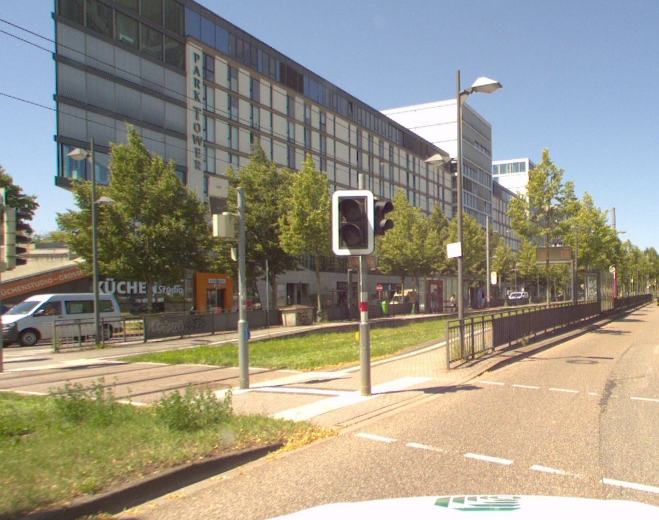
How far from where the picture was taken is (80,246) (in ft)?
111

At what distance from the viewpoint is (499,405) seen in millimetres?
7247

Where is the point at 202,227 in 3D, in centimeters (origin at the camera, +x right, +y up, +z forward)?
(-731, 187, 3650)

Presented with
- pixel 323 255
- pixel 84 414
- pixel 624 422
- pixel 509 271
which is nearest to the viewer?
pixel 624 422

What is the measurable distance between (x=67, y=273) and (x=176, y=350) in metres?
30.3

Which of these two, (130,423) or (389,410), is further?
(389,410)

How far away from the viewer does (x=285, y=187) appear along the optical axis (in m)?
40.5

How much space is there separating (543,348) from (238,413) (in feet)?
34.2

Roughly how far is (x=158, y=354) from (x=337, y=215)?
40.0 ft

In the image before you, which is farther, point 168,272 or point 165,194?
point 168,272

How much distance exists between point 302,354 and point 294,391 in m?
6.31

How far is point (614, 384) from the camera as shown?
8535mm

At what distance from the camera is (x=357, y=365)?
13.0 meters

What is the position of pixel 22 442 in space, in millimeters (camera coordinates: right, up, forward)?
(-3064, -1911, 6492)

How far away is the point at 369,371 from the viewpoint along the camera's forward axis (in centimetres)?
1157

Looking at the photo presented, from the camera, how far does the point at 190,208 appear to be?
36.3 m

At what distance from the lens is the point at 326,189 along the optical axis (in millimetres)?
27510

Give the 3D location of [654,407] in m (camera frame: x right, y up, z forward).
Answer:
(4.59, -2.07, 6.60)

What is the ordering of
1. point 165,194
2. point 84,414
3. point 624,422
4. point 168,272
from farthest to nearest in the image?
point 168,272, point 165,194, point 84,414, point 624,422

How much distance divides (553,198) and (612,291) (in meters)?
13.2

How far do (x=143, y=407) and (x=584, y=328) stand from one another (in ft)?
63.4

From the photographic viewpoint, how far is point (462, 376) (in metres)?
10.2

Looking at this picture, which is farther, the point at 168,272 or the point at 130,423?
the point at 168,272
